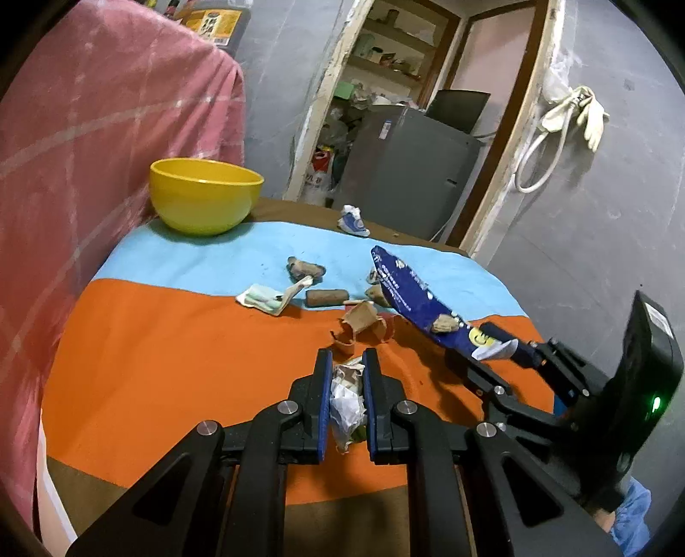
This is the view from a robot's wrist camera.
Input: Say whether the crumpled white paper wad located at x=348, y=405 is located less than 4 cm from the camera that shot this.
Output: Nope
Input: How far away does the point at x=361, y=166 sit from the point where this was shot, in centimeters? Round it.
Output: That's 124 cm.
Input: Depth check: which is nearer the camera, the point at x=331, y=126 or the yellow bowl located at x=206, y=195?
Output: Pretty sure it's the yellow bowl located at x=206, y=195.
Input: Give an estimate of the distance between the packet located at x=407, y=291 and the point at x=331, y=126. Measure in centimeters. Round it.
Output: That's roughly 162 cm.
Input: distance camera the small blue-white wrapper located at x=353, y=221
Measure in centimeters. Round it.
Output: 34 cm, roughly.
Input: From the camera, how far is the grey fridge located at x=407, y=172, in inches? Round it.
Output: Close to 43 in.
